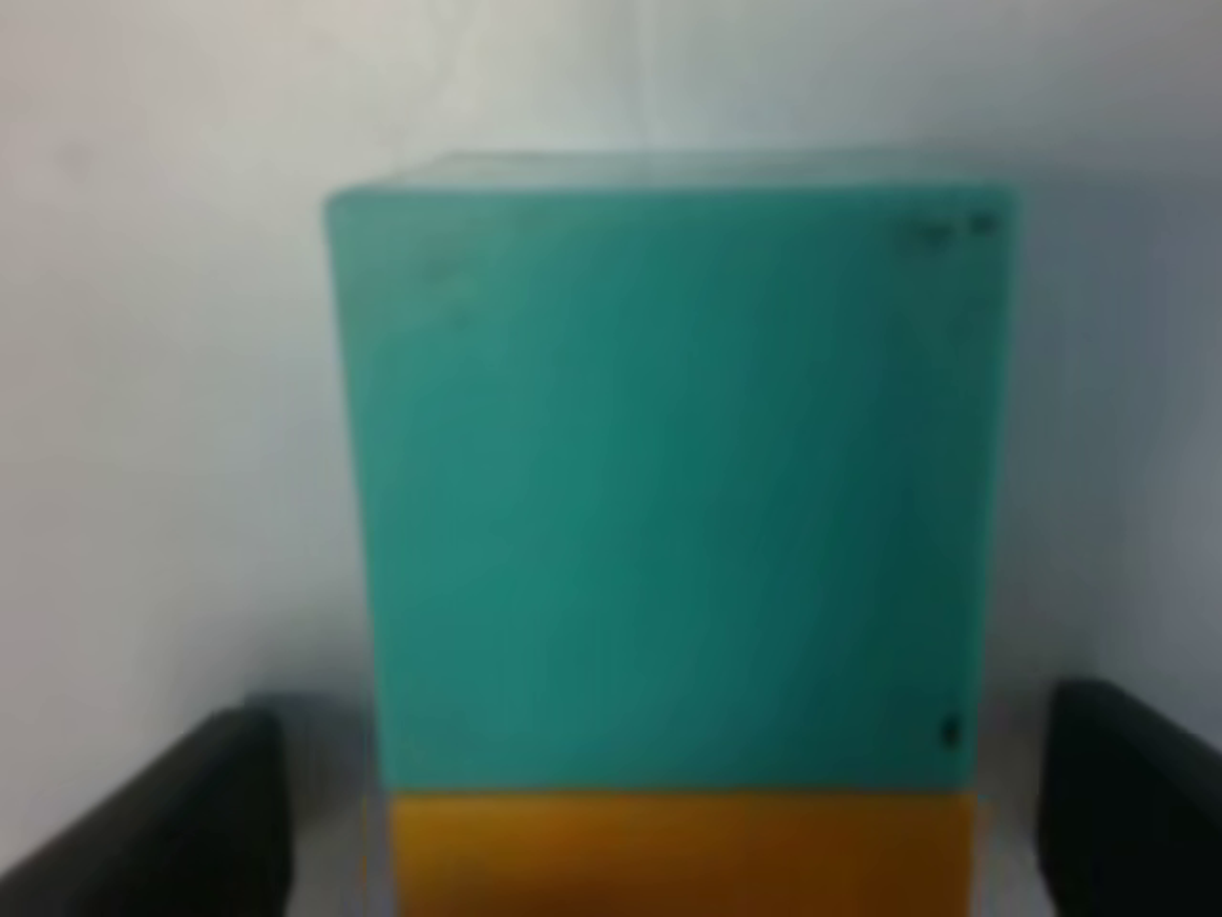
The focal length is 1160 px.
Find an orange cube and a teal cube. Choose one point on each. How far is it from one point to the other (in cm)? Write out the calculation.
Orange cube: pixel (676, 856), depth ≈ 9.2 cm
Teal cube: pixel (669, 480), depth ≈ 8.2 cm
Gap across the image ≈ 3.0 cm
Depth gap = 9.2 − 8.2 = 1.0 cm
Straight-line distance = √(gap across the image² + depth gap²) = √(3.0² + 1.0²) = 3.2 cm
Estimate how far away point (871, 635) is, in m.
0.086
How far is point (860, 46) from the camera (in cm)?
9.8
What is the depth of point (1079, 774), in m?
0.110
